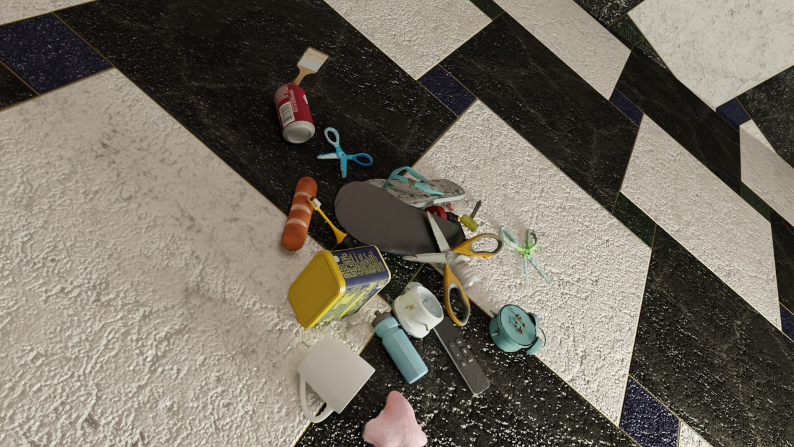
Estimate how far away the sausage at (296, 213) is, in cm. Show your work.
Edges: (310, 177), (289, 251)
Actual span across the line of sight ~ 13.5 cm
Span in the image = sqrt((310 - 289)**2 + (251 - 177)**2) = 77 px
Focal length ~ 570 px
Depth = focal length * actual span / span in the image = 570 * 13.5 / 77 = 99.9 cm
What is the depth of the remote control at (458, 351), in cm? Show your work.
Edges: (440, 322), (483, 391)
Actual span across the line of sight ~ 14.5 cm
Span in the image = sqrt((483 - 440)**2 + (391 - 322)**2) = 81 px
Depth = focal length * actual span / span in the image = 570 * 14.5 / 81 = 102.0 cm
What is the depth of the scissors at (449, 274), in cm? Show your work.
Edges: (495, 234), (453, 322)
Actual span across the line of sight ~ 18.3 cm
Span in the image = sqrt((495 - 453)**2 + (322 - 234)**2) = 98 px
Depth = focal length * actual span / span in the image = 570 * 18.3 / 98 = 106.4 cm
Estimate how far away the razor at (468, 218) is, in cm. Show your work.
Edges: (459, 221), (481, 201)
Actual span across the line of sight ~ 6.7 cm
Span in the image = sqrt((481 - 459)**2 + (221 - 201)**2) = 30 px
Depth = focal length * actual span / span in the image = 570 * 6.7 / 30 = 127.3 cm
